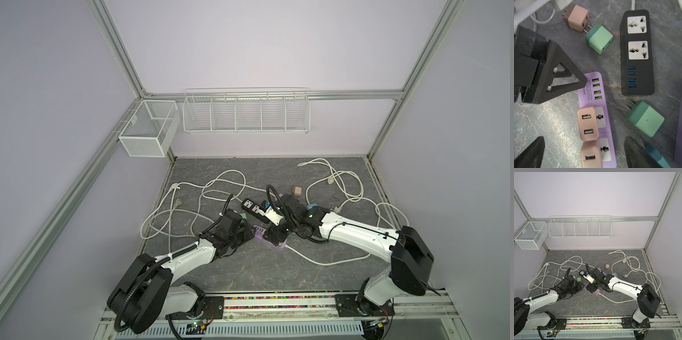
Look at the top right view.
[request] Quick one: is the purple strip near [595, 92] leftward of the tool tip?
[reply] No
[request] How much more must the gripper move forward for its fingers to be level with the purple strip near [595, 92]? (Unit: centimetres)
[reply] 10.0 cm
